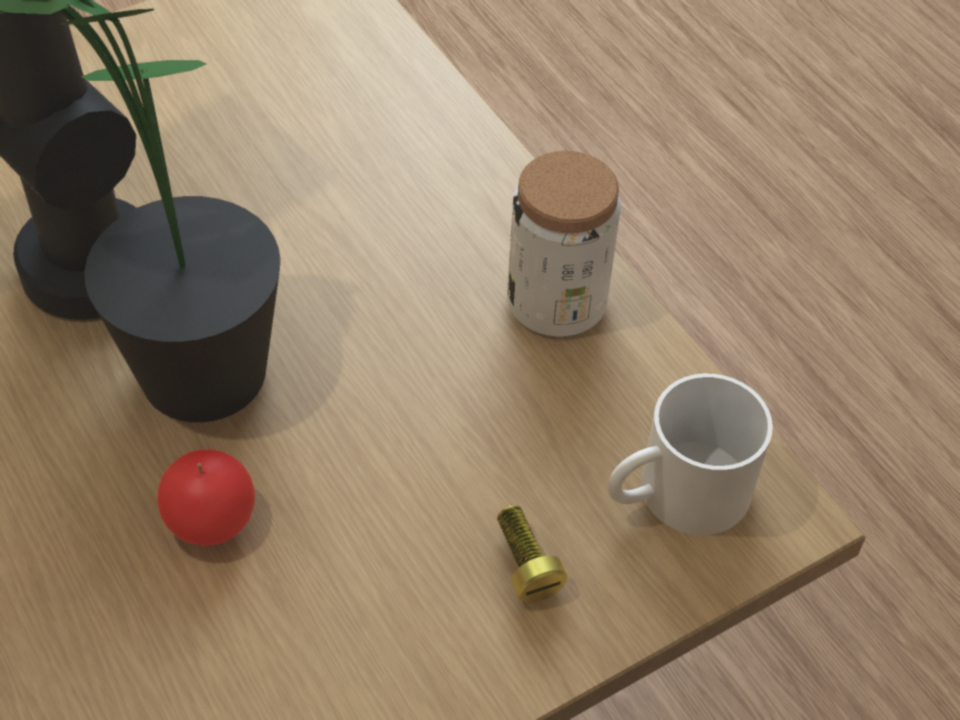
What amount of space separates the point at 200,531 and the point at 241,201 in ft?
1.159

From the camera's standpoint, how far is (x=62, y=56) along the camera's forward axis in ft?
3.406

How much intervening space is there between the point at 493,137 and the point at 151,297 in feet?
1.328

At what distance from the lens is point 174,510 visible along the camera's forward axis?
104.2cm

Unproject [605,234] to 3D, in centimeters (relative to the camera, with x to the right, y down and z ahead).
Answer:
(9.3, -9.3, 112.4)

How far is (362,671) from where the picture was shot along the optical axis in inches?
40.39

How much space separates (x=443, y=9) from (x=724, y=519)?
5.673 ft

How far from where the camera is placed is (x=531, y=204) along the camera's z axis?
1.110 metres

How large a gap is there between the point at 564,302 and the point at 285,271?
0.239 m

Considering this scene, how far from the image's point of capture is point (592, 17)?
2.636 meters

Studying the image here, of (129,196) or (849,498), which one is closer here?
(129,196)

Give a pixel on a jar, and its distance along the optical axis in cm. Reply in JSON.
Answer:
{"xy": [562, 242], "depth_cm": 111.5}

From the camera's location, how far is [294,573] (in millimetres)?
1071

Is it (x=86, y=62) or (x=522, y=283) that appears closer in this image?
(x=522, y=283)

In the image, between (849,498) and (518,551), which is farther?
(849,498)

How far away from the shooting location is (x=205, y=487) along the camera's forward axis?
1.040m

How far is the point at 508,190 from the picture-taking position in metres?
1.307

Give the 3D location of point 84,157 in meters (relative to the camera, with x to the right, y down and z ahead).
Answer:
(-0.284, -0.146, 1.089)
